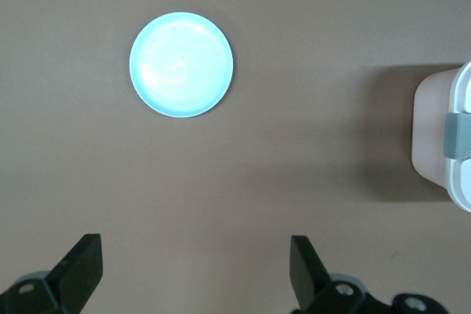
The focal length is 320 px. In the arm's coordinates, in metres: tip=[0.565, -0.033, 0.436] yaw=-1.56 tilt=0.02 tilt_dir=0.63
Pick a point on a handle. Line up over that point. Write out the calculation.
Handle: pixel (456, 136)
Going straight down, the gripper lands at: (213, 148)
Gap right in the image ≈ 0.341 m
Gap up in the image ≈ 0.028 m
Image right, in the arm's axes = (cos(yaw), sin(yaw)) = (cos(-1.56), sin(-1.56)) = (0.011, -1.000)
Image up, in the arm's axes = (-sin(yaw), cos(yaw)) = (1.000, 0.011)
Move = gap right × image right + gap up × image up = 0.341 × (0.011, -1.000) + 0.028 × (1.000, 0.011) = (0.032, -0.341) m
Goal = tip + move = (0.565, -0.033) + (0.032, -0.341) = (0.597, -0.374) m
Length of the move = √(0.032² + (-0.341)²) = 0.342 m
Already lined up (within 0.02 m)? 0.342 ≥ 0.02, so no
